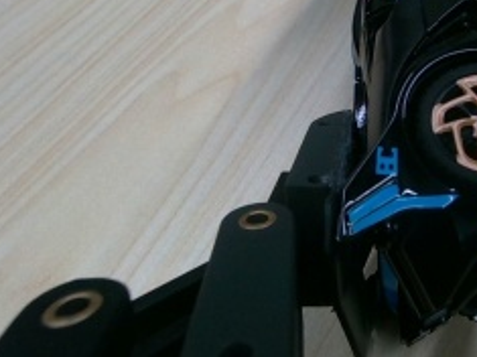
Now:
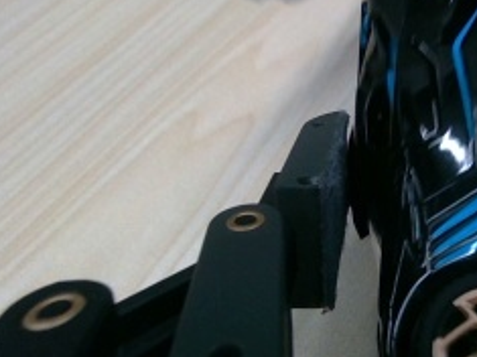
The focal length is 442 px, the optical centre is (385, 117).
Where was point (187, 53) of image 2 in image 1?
[162, 13]
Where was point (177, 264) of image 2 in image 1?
[170, 223]
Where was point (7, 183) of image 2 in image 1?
out of view
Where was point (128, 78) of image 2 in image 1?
[99, 40]
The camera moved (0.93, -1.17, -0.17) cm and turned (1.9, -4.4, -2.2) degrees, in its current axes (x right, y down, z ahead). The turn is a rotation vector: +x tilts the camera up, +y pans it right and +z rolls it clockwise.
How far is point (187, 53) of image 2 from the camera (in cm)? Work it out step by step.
In image 1: (162, 13)
Lens distortion: small
Without the rotation = (162, 13) rotated by (-1.9, 4.4, 2.2) degrees = (208, 24)
Parallax in y = 24 - 53 = -29 px
Pixels from centre = 24 - 117 = -93 px
Depth = (focal length * move down - pixels from centre * move ahead) / parallax = (442 * (-1.17) - (-93) * (-0.17)) / (-29) = (-517.14 - 15.81) / (-29) = -532.95 / (-29) = 18.4 cm
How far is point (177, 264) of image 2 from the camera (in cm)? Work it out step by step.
In image 1: (170, 223)
Lens distortion: small
Without the rotation = (170, 223) rotated by (-1.9, 4.4, 2.2) degrees = (205, 227)
Parallax in y = 227 - 264 = -37 px
Pixels from centre = 227 - 117 = 110 px
Depth = (focal length * move down - pixels from centre * move ahead) / parallax = (442 * (-1.17) - 110 * (-0.17)) / (-37) = (-517.14 - (-18.7)) / (-37) = -498.44 / (-37) = 13.5 cm
